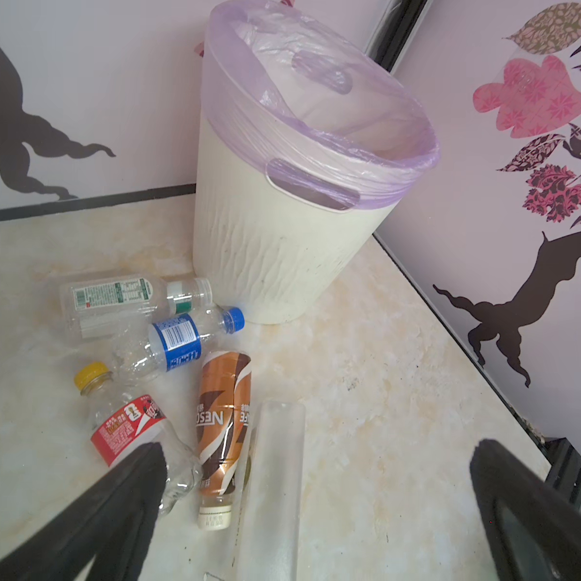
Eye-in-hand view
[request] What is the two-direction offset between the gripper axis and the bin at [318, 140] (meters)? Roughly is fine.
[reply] 0.01 to the right / 0.06 up
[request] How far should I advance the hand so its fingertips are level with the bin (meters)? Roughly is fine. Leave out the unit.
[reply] 0.21
